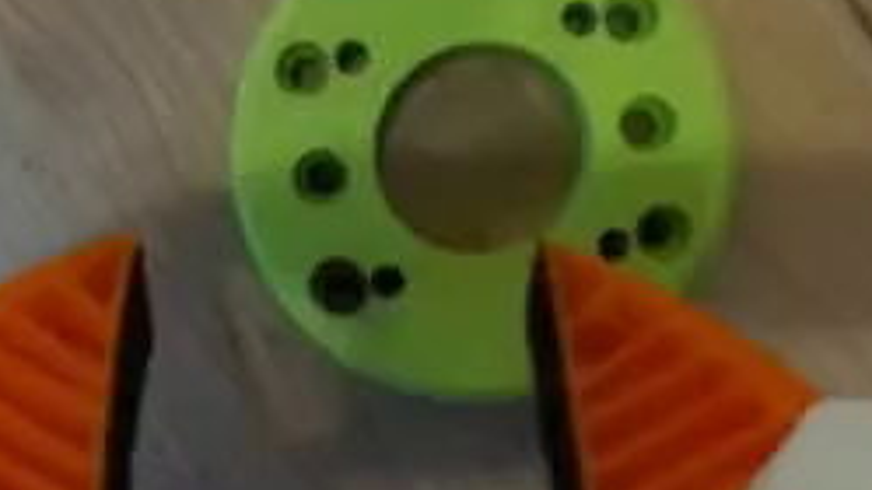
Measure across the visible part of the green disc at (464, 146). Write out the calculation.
Real span ≈ 8.7 cm
Edges: (267, 275), (689, 0)
Span in pixels = √((689 - 267)² + (275 - 0)²) = 504 px
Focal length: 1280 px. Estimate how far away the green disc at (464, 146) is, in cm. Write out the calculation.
Distance from the camera = focal length · real span / span in pixels = 1280 · 8.7 / 504 = 22.1 cm
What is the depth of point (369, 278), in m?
0.225
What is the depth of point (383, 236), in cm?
22.4
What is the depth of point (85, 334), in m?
0.179
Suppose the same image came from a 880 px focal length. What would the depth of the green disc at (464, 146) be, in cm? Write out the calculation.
Distance from the camera = focal length · real span / span in pixels = 880 · 8.7 / 504 = 15.2 cm
